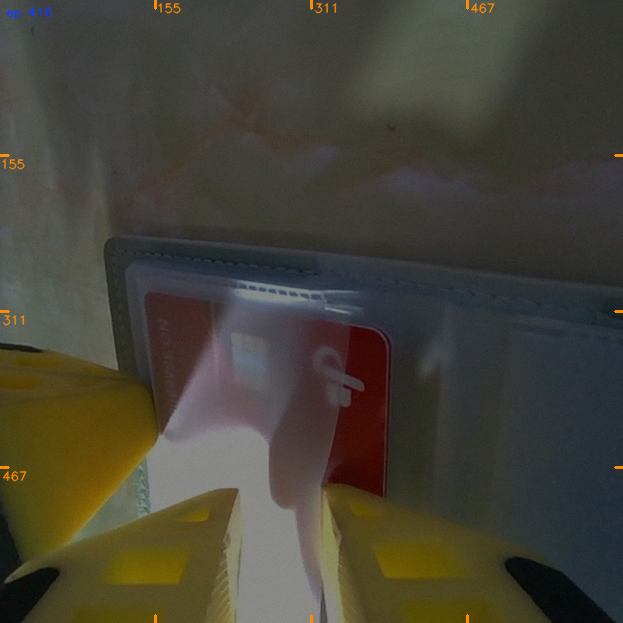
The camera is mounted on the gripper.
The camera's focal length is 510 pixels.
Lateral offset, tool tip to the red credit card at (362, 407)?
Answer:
right by 1.3 cm
